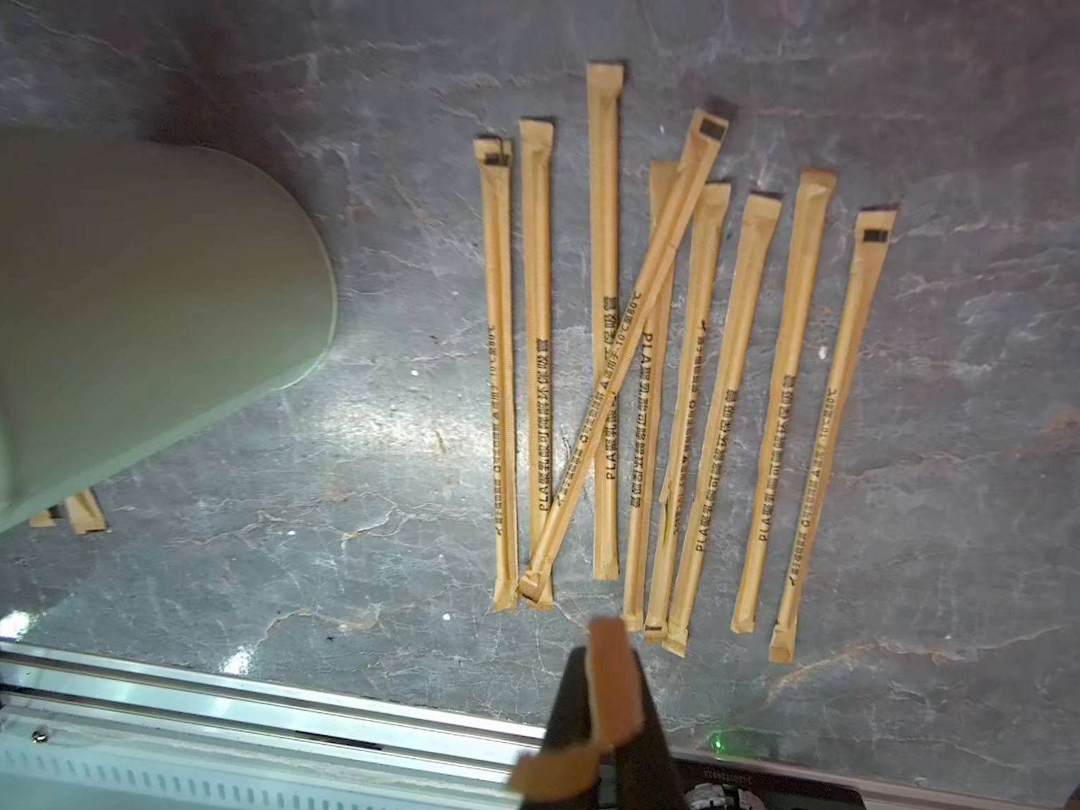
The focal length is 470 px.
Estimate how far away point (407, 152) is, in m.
0.21
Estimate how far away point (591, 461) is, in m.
0.25
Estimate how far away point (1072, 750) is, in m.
0.32
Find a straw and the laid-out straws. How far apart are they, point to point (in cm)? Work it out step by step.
Straw: pixel (609, 647), depth ≈ 8.8 cm
Laid-out straws: pixel (728, 378), depth ≈ 23.3 cm
Gap across the image ≈ 8.1 cm
Depth gap = 23.3 − 8.8 = 14.5 cm
Distance = √(gap across the image² + depth gap²) = √(8.1² + 14.5²) = 16.6 cm
